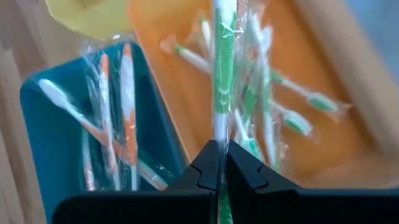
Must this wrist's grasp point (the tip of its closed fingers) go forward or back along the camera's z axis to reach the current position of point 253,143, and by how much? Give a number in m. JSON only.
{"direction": "forward", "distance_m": 0.096}

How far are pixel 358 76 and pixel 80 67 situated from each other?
0.276 meters

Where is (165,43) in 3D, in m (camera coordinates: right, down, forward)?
(-0.047, -0.085, 0.250)

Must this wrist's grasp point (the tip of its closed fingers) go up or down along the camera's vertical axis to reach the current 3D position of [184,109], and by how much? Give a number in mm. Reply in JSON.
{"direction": "up", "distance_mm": 22}

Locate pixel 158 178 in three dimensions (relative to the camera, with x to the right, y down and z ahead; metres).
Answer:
(-0.050, 0.073, 0.223)

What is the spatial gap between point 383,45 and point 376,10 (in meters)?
0.045

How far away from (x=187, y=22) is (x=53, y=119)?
18.6 centimetres

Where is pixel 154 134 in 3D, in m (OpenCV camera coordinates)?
(-0.055, 0.025, 0.228)

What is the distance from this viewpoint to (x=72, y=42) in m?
0.268

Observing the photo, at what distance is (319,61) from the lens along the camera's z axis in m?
0.232

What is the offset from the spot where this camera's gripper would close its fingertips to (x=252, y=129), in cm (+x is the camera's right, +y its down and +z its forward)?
(4.2, 0.0, 10.9)

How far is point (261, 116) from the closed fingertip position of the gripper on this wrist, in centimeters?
12.5

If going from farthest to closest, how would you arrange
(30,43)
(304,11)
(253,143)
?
(30,43) > (304,11) > (253,143)

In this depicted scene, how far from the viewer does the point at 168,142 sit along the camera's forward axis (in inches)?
8.92

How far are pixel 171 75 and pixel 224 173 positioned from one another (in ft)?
0.587

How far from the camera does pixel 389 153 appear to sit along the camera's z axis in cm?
19.5

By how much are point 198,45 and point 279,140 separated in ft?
0.477

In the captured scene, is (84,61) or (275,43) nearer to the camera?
(84,61)

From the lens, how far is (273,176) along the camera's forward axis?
6.4 cm

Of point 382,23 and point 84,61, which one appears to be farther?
point 382,23

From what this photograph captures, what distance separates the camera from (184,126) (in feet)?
0.762

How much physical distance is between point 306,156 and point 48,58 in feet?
1.139

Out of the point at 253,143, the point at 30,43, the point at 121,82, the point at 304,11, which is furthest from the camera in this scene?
the point at 30,43

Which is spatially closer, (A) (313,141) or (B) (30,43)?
(A) (313,141)

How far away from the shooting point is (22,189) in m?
0.246

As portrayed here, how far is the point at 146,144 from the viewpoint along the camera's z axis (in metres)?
0.229

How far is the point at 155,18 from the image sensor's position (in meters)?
0.230
